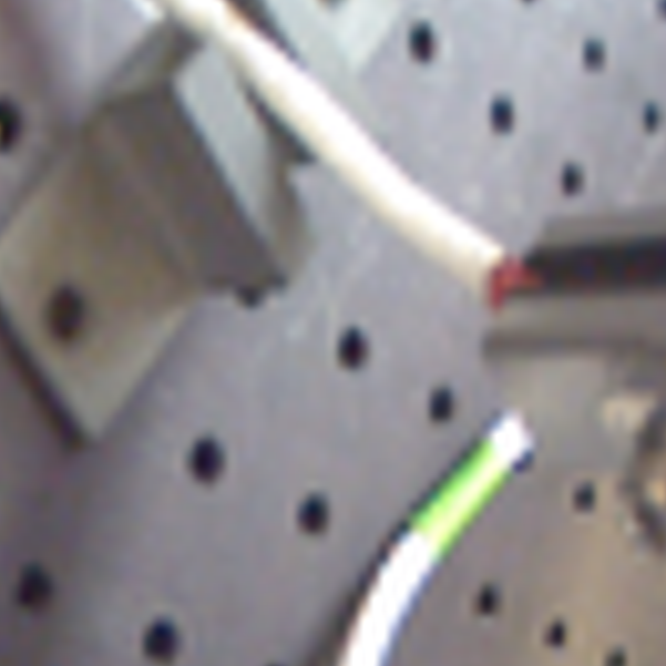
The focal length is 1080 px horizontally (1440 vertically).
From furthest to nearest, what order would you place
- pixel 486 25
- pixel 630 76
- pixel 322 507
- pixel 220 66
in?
pixel 630 76
pixel 486 25
pixel 322 507
pixel 220 66

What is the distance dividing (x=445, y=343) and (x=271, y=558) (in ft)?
0.164

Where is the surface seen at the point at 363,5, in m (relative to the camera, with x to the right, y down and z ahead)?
(0.006, -0.045, 0.193)

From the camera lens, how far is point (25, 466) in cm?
15.9

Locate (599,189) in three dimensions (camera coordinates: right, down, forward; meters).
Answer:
(0.061, -0.025, 0.242)

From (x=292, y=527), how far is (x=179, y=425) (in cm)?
2.7

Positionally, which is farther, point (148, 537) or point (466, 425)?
point (466, 425)

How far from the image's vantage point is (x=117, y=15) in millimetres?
168

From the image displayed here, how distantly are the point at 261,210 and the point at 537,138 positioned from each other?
9.7 cm

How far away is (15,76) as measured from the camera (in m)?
0.157

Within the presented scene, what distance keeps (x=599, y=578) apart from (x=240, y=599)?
0.099 m

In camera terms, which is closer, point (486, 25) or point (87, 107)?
point (87, 107)

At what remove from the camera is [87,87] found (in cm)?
16.4

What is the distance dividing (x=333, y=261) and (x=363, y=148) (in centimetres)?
4.3

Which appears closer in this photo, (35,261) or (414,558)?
(35,261)

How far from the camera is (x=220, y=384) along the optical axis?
18.0cm

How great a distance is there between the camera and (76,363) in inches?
6.29

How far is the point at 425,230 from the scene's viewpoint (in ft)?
0.491

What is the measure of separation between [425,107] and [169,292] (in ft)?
0.213

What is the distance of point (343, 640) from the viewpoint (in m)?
0.197

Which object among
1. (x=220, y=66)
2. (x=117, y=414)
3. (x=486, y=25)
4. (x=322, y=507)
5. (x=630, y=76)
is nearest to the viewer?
(x=220, y=66)

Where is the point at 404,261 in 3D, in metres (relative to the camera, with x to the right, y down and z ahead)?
(0.014, -0.010, 0.205)

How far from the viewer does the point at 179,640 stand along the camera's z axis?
17.6 cm
